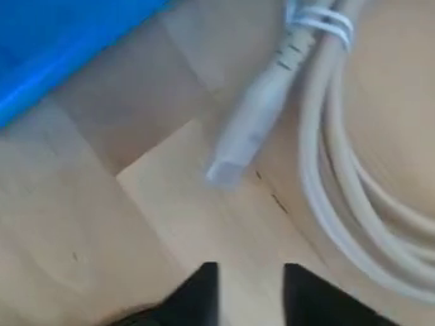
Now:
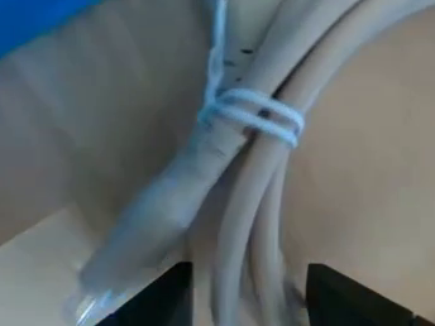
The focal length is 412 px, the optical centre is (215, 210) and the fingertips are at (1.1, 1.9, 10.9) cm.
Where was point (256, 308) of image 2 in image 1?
[332, 177]
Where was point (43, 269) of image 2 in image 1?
[179, 167]
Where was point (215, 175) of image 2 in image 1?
[296, 68]
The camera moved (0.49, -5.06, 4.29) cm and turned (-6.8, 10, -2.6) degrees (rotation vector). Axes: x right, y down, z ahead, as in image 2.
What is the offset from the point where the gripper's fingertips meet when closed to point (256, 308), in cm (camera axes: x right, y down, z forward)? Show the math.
Match in image 1: (332, 177)
Lens distortion: small
Without the rotation = (332, 177) rotated by (6.8, -10, 2.6) degrees = (261, 133)
Shift in y = 133 − 308 = -175 px
Pixels from centre = 133 − 210 = -77 px
Depth = (focal length × move down − pixels from centre × move ahead) / shift = (412 × (-5.06) − (-77) × 4.29) / (-175) = (-2084.72 − (-330.33)) / (-175) = -1754.39 / (-175) = 10.0 cm
Right of the camera = (x − centre x) × depth / focal length = (256 − 215) × 10.0 / 412 = 1.0 cm
Down from the camera = (y − centre y) × depth / focal length = (308 − 210) × 10.0 / 412 = 2.4 cm
Offset = (right, down, depth) − fingertips = (1.0, 2.4, 10.0) − (1.1, 1.9, 10.9) = (-0.1, 0.5, -0.9) cm
Would the fingertips close on that exact spot? yes
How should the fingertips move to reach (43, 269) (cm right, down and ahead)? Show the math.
Match in image 1: (179, 167)
Lens distortion: small
Without the rotation = (179, 167) rotated by (6.8, -10, 2.6) degrees = (106, 111)
Shift in y = 111 − 269 = -158 px
Pixels from centre = 111 − 210 = -99 px
Depth = (focal length × move down − pixels from centre × move ahead) / shift = (412 × (-5.06) − (-99) × 4.29) / (-158) = (-2084.72 − (-424.71)) / (-158) = -1660.01 / (-158) = 10.5 cm
Right of the camera = (x − centre x) × depth / focal length = (43 − 215) × 10.5 / 412 = -4.4 cm
Down from the camera = (y − centre y) × depth / focal length = (269 − 210) × 10.5 / 412 = 1.5 cm
Offset = (right, down, depth) − fingertips = (-4.4, 1.5, 10.5) − (1.1, 1.9, 10.9) = (-5.5, -0.4, -0.4) cm
Would the fingertips close on that exact spot? no
